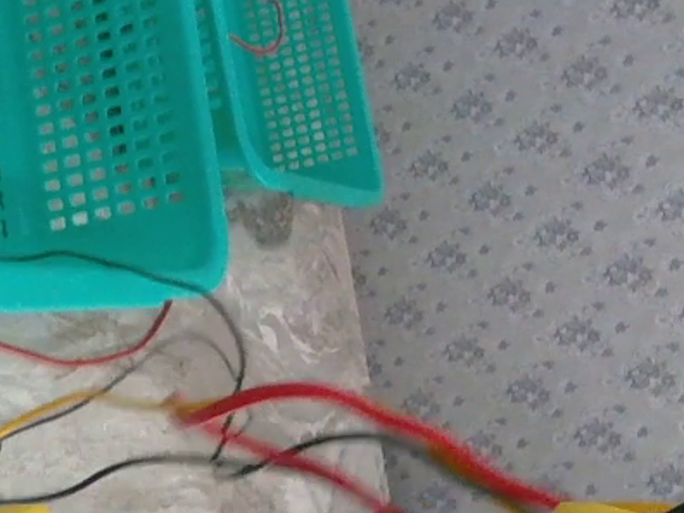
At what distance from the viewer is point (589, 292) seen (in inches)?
30.74

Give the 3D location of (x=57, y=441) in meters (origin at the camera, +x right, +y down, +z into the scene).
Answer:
(-0.150, 0.098, 0.344)

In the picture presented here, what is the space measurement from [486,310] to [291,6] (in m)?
0.412

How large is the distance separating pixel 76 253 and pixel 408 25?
64.5 centimetres

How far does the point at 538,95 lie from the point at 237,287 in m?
0.459

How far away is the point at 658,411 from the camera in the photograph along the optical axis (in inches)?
29.47

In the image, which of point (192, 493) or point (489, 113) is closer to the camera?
point (192, 493)

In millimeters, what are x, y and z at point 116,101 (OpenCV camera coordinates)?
(-118, -81, 350)

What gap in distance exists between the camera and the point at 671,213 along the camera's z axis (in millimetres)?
756

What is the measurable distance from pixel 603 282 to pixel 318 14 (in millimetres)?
427

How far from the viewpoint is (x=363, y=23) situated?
35.33 inches

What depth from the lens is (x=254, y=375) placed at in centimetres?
54.5

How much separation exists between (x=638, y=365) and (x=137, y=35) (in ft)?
2.088

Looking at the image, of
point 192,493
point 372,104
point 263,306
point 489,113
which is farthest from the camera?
point 372,104

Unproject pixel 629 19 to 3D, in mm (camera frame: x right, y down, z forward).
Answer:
(316, -261, 781)

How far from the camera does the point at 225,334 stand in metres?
0.519

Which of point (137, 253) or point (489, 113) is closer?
point (137, 253)

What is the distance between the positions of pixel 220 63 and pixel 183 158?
0.236 feet

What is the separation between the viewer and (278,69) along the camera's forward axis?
63.1cm

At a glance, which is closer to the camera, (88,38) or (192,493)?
(88,38)

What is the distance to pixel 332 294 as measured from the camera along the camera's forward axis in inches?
28.95

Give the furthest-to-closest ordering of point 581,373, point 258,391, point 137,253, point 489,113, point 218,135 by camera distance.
1. point 489,113
2. point 581,373
3. point 258,391
4. point 218,135
5. point 137,253

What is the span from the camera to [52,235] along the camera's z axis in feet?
1.142
